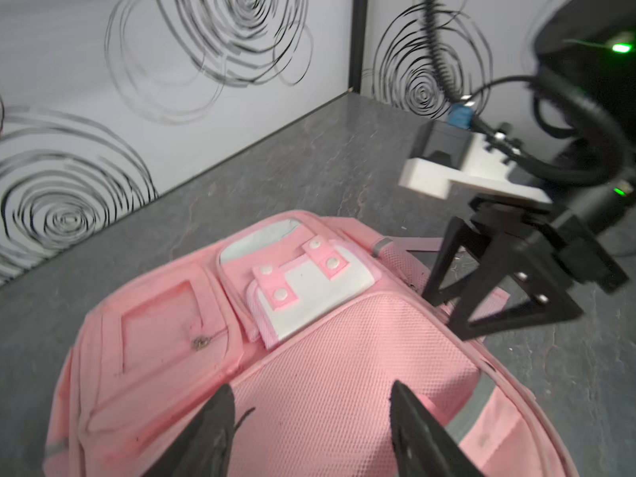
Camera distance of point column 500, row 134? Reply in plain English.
From where the picture was taken, point column 500, row 134 is about 7.2 in away.
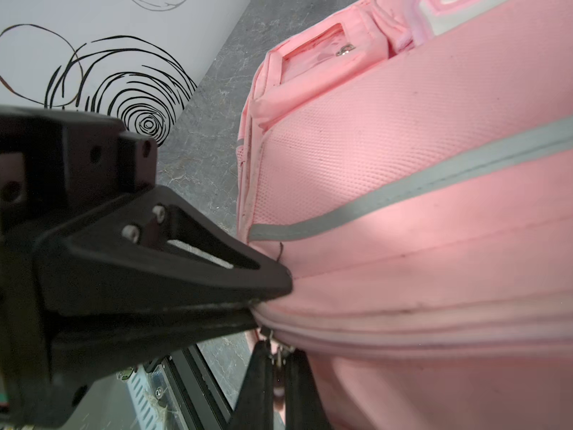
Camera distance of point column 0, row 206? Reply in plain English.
From where the picture was taken, point column 0, row 206 is about 2.3 in away.
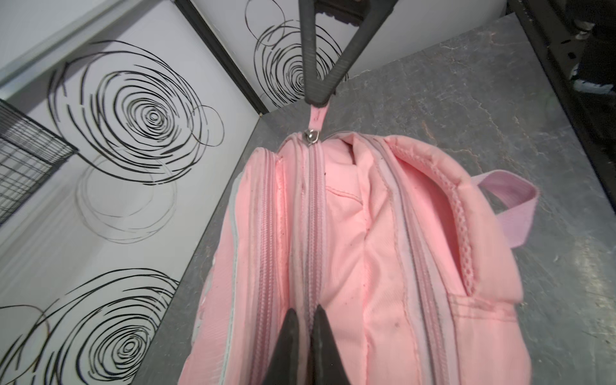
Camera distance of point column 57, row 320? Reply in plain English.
From where the picture was taken, point column 57, row 320 is about 15.8 in away.
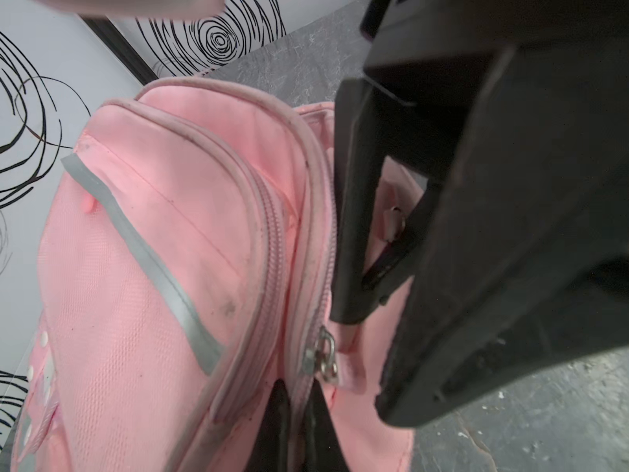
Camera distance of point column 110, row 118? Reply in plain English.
From where the picture was taken, point column 110, row 118 is about 6.1 in away.
